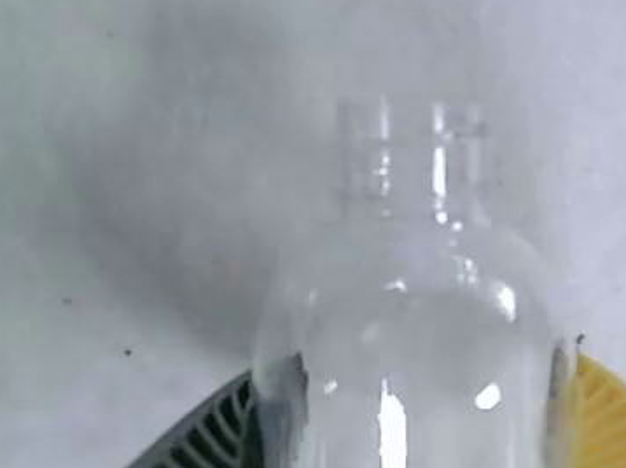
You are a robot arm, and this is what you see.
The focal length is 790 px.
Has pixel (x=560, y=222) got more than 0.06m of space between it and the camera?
yep

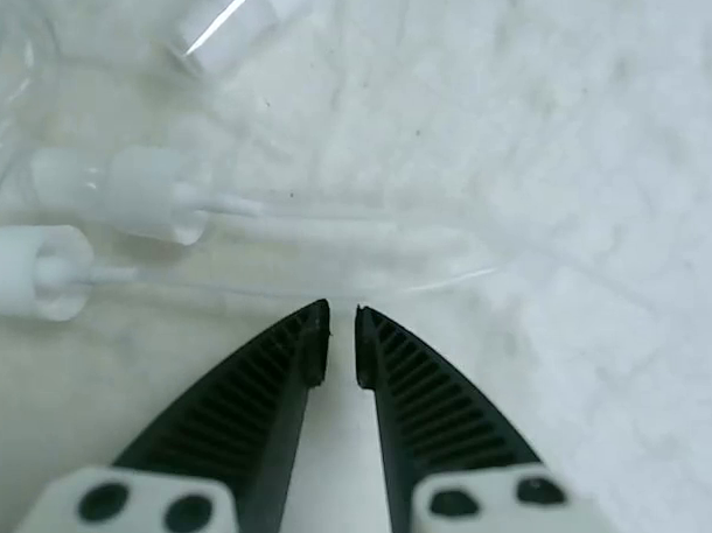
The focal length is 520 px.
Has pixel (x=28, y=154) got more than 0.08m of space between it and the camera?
yep

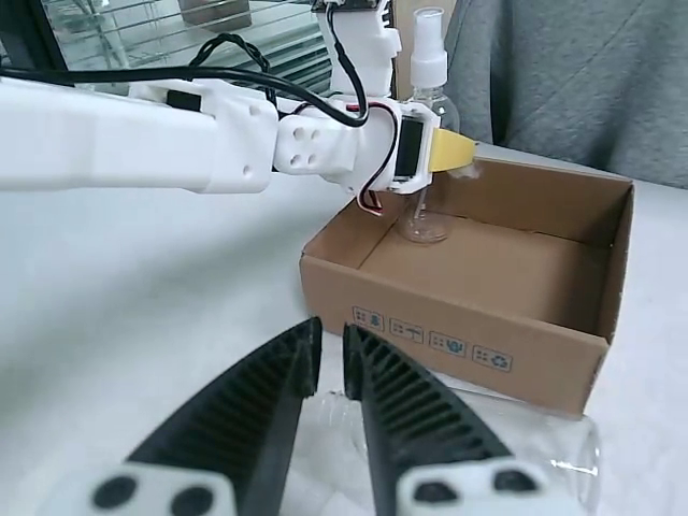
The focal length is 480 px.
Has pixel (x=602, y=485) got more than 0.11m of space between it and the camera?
yep

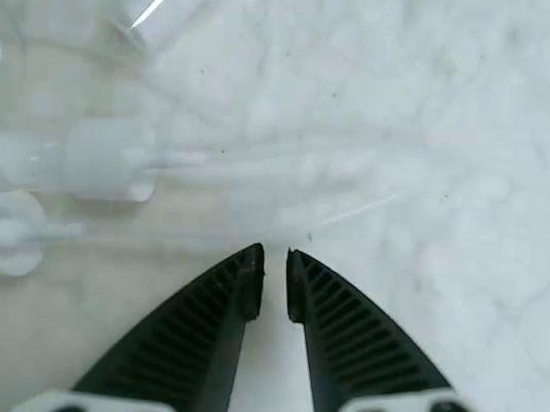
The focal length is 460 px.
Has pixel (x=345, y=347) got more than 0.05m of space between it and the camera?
yep

